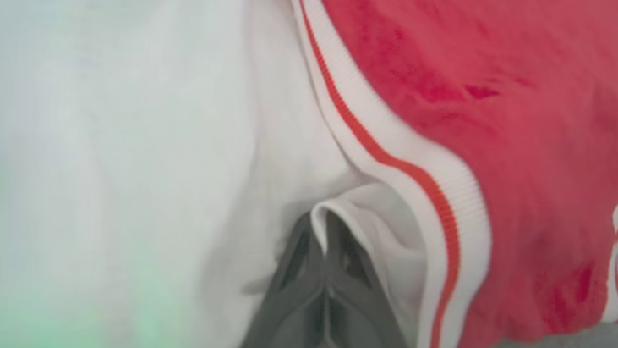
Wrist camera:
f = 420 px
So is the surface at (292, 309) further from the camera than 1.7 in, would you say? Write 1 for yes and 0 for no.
1

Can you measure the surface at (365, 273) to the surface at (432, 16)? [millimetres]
around 98 mm

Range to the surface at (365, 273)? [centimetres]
around 8.0 cm

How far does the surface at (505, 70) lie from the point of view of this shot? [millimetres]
around 146 mm

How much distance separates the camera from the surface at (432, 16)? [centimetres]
around 13.8 cm

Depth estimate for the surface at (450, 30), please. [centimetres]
around 14.1 cm

